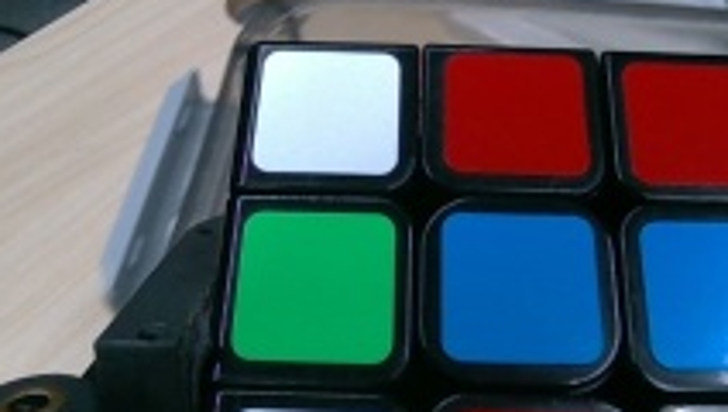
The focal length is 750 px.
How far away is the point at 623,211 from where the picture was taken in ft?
0.27

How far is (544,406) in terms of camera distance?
2.78 inches

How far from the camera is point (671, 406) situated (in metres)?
0.07

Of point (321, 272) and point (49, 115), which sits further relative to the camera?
point (49, 115)

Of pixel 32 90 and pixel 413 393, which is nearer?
pixel 413 393

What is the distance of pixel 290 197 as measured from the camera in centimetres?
8.3

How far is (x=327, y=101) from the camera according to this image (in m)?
0.09

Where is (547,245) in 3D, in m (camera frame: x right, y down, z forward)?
(0.020, 0.004, 0.078)

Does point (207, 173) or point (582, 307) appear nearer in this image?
point (582, 307)

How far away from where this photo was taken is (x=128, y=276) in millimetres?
211

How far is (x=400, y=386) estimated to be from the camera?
7.3 centimetres

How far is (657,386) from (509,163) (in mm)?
28

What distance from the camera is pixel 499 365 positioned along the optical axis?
73 mm

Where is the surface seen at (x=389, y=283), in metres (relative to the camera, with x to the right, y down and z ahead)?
(0.003, 0.008, 0.077)

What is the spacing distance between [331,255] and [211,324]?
1.4 cm

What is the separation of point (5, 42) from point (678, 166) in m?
1.52
